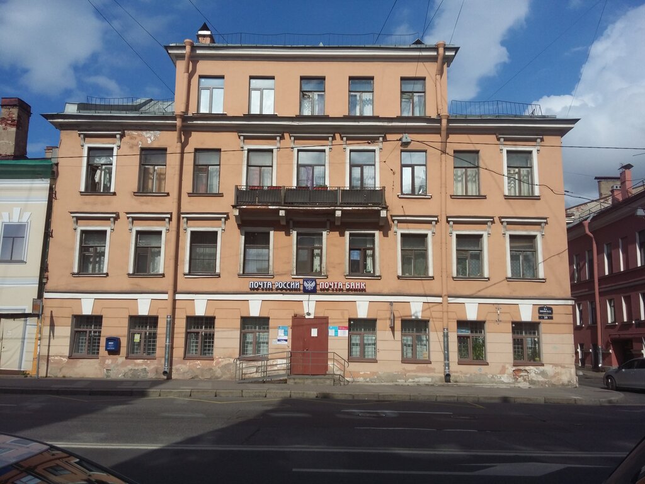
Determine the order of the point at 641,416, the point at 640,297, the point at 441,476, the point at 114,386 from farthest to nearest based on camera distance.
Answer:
the point at 640,297, the point at 114,386, the point at 641,416, the point at 441,476

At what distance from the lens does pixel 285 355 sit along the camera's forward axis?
21406 mm

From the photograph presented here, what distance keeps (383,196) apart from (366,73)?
591cm

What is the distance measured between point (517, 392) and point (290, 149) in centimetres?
1324

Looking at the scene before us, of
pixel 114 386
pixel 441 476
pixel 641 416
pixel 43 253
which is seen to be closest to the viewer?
pixel 441 476

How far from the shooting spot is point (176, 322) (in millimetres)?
21656

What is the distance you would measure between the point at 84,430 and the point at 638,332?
2946 centimetres

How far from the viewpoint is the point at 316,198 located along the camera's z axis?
2148cm

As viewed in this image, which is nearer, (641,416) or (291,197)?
(641,416)

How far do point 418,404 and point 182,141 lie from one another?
14606 millimetres

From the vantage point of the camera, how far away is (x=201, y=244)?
2241 cm

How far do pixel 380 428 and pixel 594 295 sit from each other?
97.2 ft

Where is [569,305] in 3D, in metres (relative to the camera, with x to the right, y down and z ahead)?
(10.30, 2.66, 21.89)

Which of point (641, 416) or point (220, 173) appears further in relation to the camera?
point (220, 173)

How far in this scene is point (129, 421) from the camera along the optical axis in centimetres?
1120

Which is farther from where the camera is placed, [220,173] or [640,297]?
[640,297]

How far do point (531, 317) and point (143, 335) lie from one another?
52.8 ft

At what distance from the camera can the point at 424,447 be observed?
29.6 ft

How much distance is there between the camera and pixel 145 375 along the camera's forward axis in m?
21.3

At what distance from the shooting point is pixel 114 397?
16.8m

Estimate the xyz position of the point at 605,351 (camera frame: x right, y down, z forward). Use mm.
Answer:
(17405, 6757, 32312)

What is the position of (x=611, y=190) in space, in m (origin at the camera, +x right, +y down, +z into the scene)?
(20.15, -3.57, 36.59)

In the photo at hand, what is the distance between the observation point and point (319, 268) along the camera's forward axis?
2209 cm
